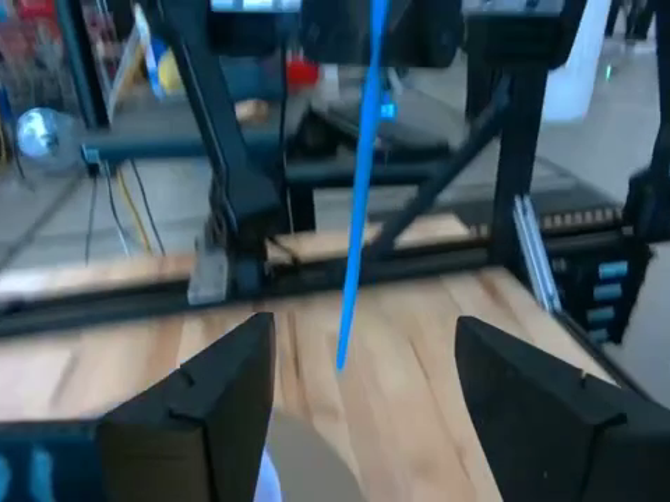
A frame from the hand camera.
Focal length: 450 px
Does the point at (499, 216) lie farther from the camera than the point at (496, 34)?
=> yes
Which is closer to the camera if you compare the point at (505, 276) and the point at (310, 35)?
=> point at (310, 35)
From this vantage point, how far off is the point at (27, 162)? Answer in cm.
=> 347.1
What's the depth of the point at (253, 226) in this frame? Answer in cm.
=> 57.3
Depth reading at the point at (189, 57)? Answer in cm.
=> 50.1
